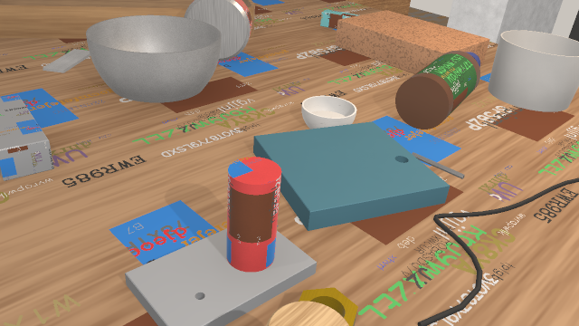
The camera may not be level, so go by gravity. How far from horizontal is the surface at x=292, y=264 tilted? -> 0°.
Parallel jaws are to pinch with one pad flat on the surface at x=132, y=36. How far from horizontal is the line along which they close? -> 11°.
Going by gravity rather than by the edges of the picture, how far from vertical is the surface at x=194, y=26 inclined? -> 3°.
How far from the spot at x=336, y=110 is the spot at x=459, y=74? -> 136 millimetres.
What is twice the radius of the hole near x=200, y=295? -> 6 millimetres.
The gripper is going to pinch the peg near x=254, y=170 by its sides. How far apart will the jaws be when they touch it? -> 31 millimetres.
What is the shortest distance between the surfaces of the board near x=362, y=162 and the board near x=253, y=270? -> 26 millimetres.
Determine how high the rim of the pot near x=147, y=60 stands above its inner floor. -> 57 millimetres.
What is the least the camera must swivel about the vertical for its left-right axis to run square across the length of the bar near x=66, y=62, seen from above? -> 5°.
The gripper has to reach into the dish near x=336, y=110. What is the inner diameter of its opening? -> 52 millimetres.
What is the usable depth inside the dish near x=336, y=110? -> 15 millimetres.
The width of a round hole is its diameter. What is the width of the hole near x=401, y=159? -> 12 millimetres.
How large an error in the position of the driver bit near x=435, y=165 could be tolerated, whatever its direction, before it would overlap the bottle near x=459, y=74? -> 59 millimetres.
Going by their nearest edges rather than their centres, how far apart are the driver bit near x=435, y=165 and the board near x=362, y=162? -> 17 millimetres.
